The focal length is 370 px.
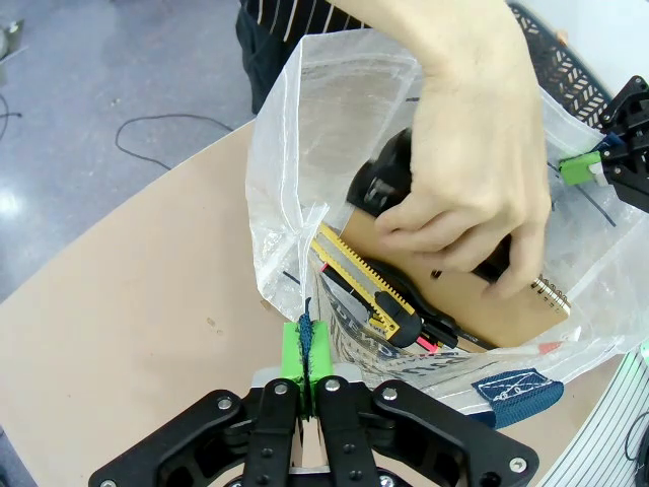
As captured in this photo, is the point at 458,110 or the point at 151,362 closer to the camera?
the point at 458,110

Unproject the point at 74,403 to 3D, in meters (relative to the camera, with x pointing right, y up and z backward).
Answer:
(-0.274, -0.170, -0.313)

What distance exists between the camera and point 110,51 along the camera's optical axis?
153.1cm

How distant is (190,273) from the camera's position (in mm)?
370

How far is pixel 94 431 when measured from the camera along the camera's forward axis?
0.309 m

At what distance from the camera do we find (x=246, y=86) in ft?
5.054

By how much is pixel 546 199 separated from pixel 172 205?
360mm

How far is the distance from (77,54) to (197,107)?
928 millimetres

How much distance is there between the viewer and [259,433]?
0.084 m

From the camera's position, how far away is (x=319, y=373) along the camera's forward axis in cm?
11.8

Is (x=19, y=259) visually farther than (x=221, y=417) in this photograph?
Yes

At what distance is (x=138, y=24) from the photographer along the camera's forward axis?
1603 millimetres

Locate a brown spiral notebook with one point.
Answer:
(492,318)

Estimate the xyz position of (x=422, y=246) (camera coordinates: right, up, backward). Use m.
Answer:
(0.058, 0.002, -0.211)

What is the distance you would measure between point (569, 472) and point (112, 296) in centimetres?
62.2

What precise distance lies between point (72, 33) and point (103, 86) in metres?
0.646

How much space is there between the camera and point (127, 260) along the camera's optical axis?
14.29 inches
